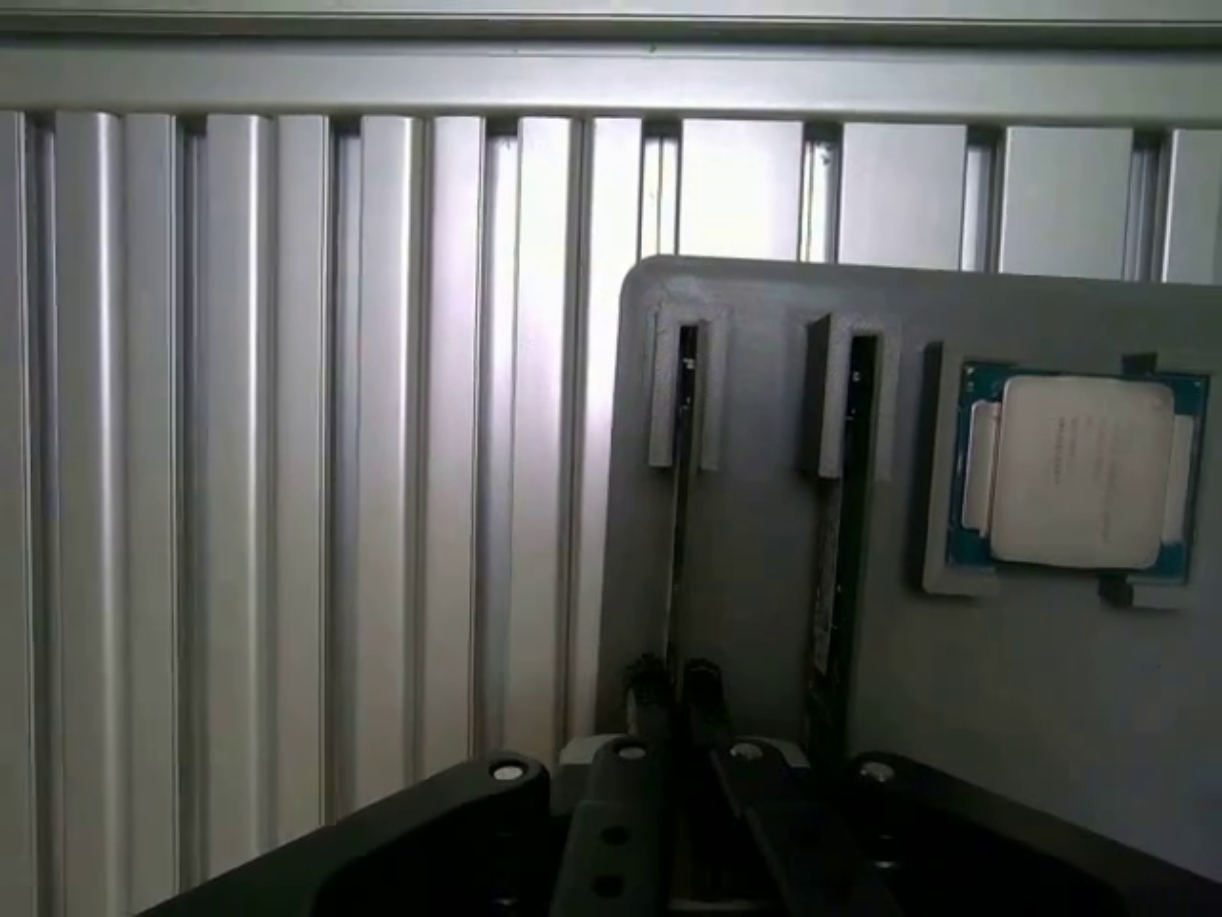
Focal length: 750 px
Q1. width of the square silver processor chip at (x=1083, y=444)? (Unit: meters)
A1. 0.037 meters

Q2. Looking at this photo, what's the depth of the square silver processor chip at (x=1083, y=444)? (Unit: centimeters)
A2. 16.2 centimeters

